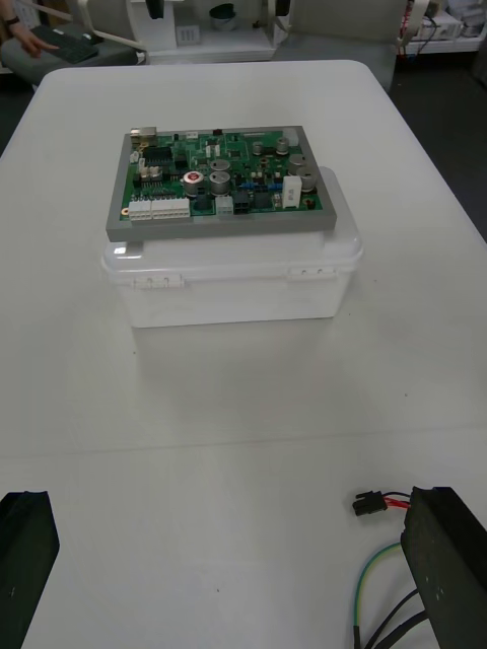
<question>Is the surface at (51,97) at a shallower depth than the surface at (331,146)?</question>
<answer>no</answer>
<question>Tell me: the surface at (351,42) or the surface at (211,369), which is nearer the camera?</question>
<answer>surface at (211,369)</answer>
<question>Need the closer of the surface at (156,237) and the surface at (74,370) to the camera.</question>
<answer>surface at (156,237)</answer>
